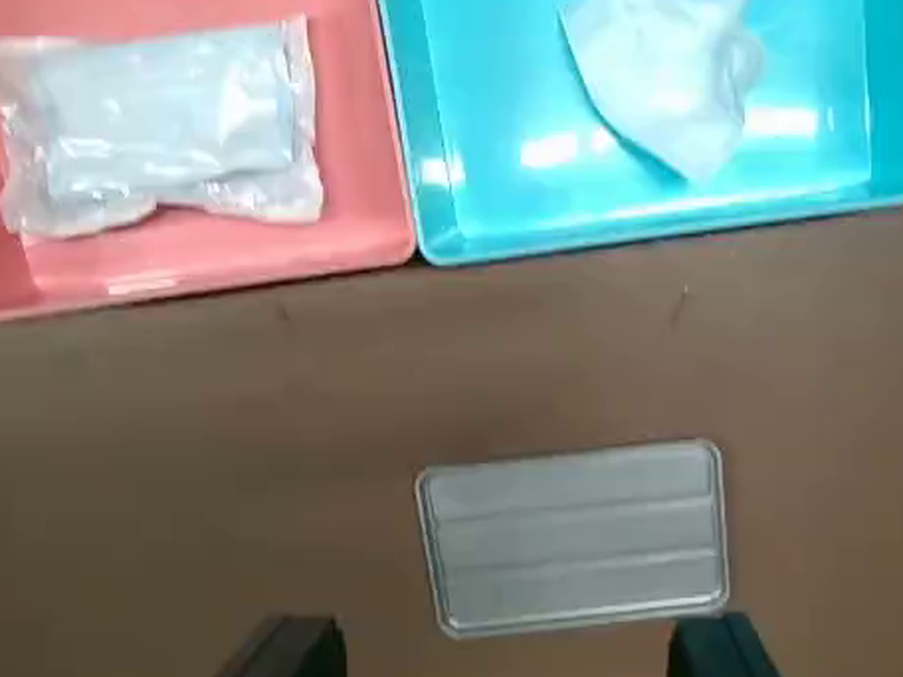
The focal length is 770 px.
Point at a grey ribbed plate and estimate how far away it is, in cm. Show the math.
Position in the image: (573, 533)
Edge pixels: (426, 555), (723, 523)
Apparent span = √((723 - 426)² + (555 - 523)²) = 299 px
Physical span ≈ 23.8 cm
Distance from the camera = focal length · physical span / apparent span = 770 · 23.8 / 299 = 61.3 cm
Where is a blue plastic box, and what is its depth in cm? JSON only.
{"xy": [890, 187], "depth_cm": 50.8}
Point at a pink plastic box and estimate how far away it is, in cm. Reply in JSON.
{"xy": [179, 288], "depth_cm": 48.9}
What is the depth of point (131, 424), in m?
0.595
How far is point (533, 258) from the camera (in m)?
0.562
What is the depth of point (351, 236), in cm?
56.0
